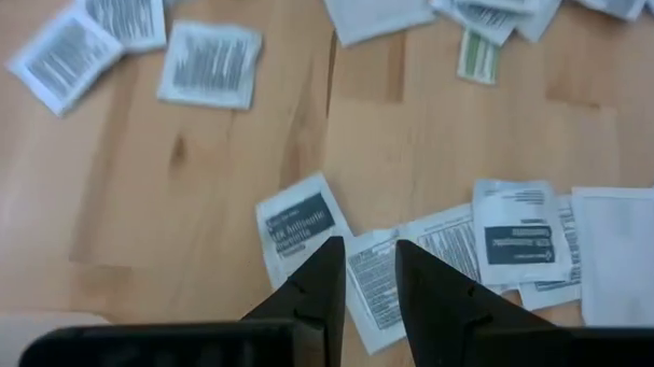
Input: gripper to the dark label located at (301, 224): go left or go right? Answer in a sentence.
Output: Relative to the gripper, the dark label located at (301, 224) is on the left.
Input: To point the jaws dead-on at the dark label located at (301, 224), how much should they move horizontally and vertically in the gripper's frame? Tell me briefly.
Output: The gripper should go 0.032 metres left and 0.026 metres down.
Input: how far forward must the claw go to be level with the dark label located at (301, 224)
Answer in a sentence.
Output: The approach-axis offset between the TCP and the dark label located at (301, 224) is 0.076 metres.
